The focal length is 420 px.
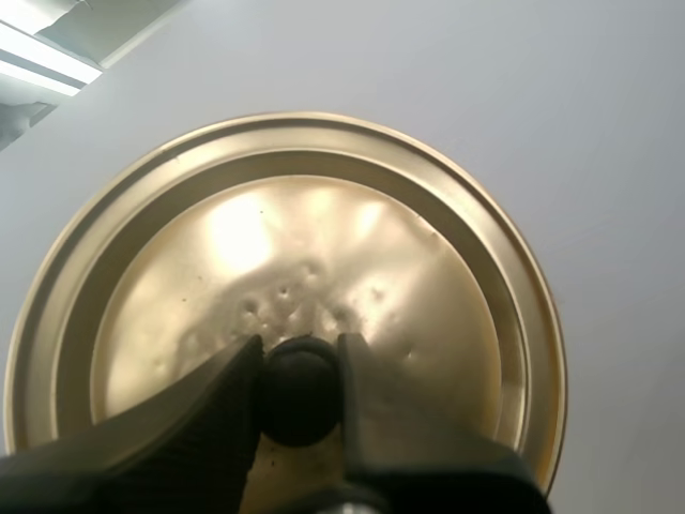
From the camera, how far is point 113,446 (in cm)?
6.2

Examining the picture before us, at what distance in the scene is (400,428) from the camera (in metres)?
0.066

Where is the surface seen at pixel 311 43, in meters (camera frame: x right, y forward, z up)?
(-0.031, 0.337, 0.173)

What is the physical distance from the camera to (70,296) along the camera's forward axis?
0.459ft

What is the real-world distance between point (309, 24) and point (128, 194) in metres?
0.254

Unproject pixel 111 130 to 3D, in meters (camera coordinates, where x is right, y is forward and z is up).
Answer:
(-0.191, 0.331, 0.101)

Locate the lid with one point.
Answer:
[321, 247]

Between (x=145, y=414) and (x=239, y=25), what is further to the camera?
(x=239, y=25)

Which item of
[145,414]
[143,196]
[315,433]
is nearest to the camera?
[145,414]

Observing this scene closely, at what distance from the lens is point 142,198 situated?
148 millimetres

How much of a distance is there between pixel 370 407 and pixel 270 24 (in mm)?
342

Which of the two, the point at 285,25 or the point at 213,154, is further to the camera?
the point at 285,25

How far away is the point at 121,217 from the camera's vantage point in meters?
0.146

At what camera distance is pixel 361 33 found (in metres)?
0.338

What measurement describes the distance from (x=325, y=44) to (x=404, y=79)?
7.0 centimetres

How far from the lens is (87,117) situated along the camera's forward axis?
0.333 meters

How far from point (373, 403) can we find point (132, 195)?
119mm

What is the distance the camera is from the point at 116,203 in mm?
147
